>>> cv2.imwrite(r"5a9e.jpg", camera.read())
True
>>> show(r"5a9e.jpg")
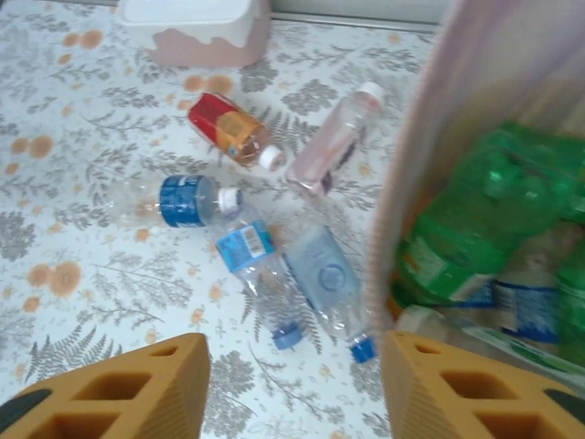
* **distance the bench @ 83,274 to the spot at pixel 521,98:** 52 cm
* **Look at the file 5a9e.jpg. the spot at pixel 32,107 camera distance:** 58 cm
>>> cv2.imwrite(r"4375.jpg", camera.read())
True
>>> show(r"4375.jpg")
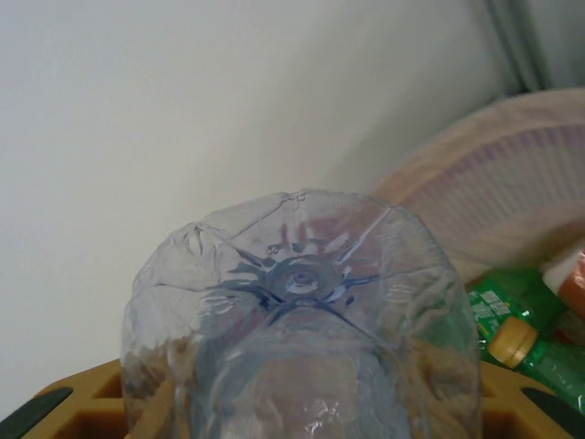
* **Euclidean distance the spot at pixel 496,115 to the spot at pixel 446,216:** 8 cm
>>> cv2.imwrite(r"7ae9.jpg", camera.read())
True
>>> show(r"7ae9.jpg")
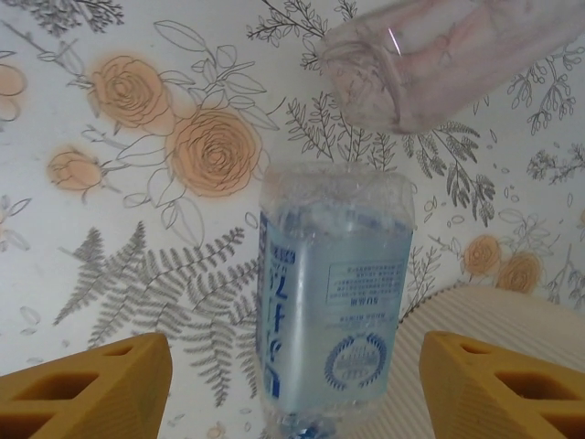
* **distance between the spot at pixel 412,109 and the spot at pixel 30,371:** 12 cm
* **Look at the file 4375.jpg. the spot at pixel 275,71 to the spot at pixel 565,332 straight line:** 37 cm
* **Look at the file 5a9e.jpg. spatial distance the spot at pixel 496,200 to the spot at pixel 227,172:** 35 cm
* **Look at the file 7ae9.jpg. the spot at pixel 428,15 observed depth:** 11 cm
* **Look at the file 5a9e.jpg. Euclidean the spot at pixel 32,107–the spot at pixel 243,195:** 41 cm
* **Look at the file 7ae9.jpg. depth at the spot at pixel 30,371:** 7 cm
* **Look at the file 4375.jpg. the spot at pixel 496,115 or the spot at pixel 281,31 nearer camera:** The spot at pixel 496,115
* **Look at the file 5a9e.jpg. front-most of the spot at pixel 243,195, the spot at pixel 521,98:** The spot at pixel 521,98
